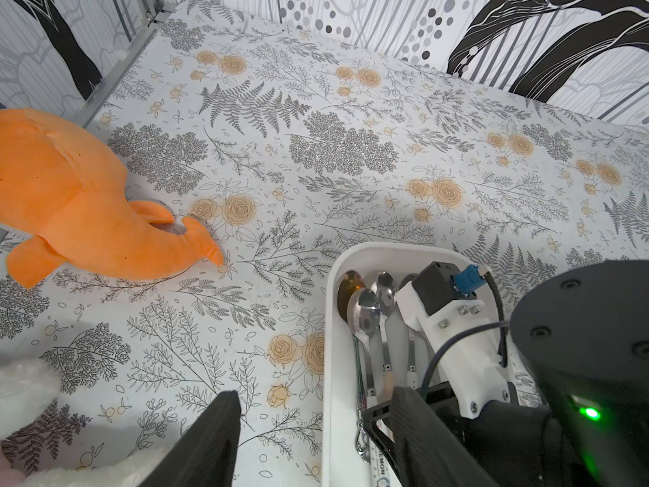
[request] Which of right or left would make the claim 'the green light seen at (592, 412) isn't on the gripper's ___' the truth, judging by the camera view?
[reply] Left
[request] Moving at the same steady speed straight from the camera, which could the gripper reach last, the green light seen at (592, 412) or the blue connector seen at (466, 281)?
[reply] The blue connector
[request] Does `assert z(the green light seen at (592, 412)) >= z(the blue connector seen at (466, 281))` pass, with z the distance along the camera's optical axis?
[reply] No
